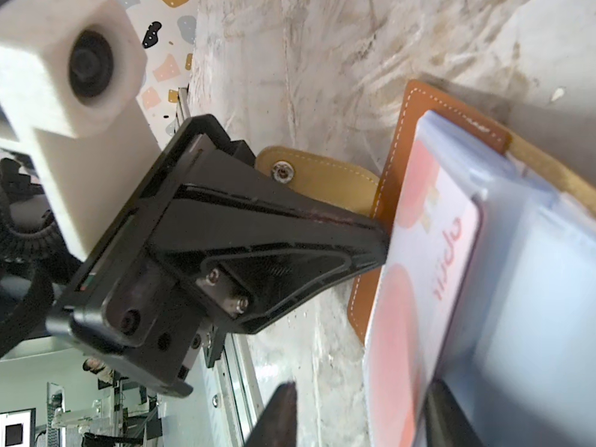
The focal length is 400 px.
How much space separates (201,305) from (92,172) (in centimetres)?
6.2

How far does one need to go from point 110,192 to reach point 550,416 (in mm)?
150

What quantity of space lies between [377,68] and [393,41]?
0.046ft

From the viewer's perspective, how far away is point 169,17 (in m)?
0.590

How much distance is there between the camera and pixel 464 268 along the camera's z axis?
0.078 metres

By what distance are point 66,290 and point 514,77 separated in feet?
0.513

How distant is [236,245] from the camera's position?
0.145 m

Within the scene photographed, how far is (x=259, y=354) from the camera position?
0.310 meters

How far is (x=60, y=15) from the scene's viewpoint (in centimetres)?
10.9

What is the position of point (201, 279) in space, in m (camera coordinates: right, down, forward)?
(-0.034, 0.019, 0.160)

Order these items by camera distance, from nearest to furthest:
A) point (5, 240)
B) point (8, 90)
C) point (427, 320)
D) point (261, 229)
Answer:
point (427, 320) < point (8, 90) < point (261, 229) < point (5, 240)

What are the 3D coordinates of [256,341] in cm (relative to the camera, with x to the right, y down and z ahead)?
(-2.7, 7.9, 31.6)

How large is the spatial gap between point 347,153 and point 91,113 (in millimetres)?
105

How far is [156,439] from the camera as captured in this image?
813 mm

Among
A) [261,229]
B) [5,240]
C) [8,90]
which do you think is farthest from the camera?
[5,240]

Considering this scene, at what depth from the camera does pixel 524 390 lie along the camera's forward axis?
0.239ft

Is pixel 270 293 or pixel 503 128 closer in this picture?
pixel 503 128

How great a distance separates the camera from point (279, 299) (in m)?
0.172

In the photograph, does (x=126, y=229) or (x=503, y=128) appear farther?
(x=126, y=229)

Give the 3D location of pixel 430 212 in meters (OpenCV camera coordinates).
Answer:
(0.033, -0.003, 0.097)

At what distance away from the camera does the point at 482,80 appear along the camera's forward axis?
11.2 centimetres

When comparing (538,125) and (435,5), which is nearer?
(538,125)

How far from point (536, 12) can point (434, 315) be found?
0.259 feet
